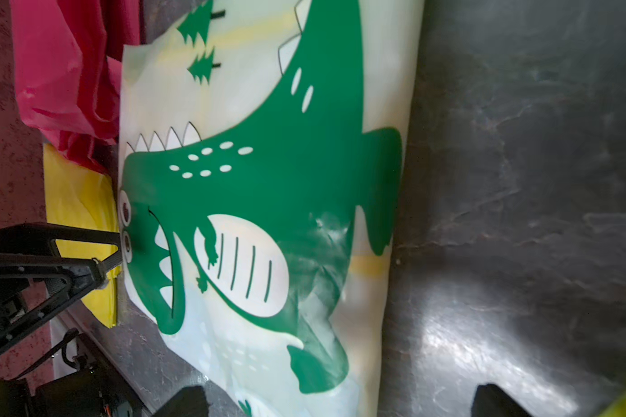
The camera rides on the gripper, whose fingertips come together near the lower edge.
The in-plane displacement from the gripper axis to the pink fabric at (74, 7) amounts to 21.3 cm left and 13.2 cm up.
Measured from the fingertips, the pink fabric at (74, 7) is 34.0 cm away.
